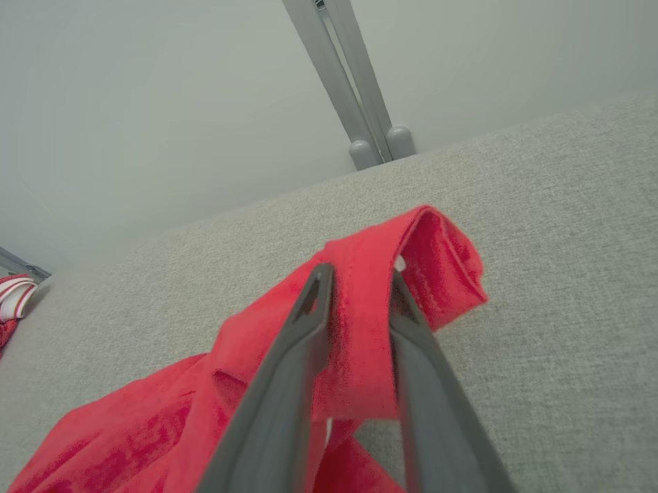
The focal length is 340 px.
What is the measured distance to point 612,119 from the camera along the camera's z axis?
0.218 meters

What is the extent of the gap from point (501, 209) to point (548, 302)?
0.228ft

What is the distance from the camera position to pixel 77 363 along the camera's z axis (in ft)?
0.967

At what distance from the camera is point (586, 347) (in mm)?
138

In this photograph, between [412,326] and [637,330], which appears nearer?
[412,326]

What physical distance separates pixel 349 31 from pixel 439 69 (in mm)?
139

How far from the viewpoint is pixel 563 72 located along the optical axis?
1.501 ft

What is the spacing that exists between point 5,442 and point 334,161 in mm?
543

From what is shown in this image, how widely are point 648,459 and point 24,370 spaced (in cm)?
47.3

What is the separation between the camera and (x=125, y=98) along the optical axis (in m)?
0.547

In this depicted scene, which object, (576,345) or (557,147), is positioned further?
(557,147)

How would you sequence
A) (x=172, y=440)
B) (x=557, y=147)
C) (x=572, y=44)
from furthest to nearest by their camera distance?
(x=572, y=44)
(x=557, y=147)
(x=172, y=440)

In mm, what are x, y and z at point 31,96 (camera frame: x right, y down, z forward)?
(-492, -248, 555)

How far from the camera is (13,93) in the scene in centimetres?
55.0

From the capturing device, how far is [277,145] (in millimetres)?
597

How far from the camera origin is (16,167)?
67.5 cm

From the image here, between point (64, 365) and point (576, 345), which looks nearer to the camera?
point (576, 345)

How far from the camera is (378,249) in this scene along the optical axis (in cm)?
9.1

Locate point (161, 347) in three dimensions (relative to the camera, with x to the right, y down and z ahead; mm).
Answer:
(-125, 76, 256)

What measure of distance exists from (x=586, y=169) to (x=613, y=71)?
1.333 ft

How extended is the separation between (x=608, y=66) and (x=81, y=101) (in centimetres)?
81.0

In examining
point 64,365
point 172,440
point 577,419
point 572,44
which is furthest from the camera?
point 572,44

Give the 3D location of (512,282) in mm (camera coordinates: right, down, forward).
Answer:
(95, 19, 170)
